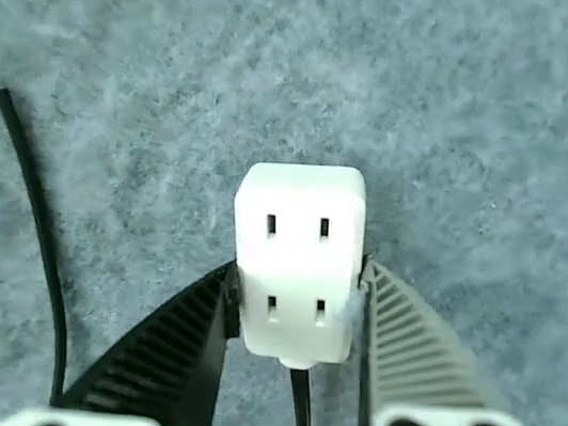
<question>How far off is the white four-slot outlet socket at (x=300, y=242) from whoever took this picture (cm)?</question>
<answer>11.5</answer>
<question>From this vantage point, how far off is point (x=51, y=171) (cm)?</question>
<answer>13.1</answer>
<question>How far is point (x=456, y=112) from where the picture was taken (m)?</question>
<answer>0.123</answer>
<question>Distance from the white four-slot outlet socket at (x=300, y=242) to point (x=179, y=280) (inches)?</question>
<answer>1.9</answer>
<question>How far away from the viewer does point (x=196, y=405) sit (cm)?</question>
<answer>9.0</answer>
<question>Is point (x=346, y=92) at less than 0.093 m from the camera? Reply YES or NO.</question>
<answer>NO.</answer>
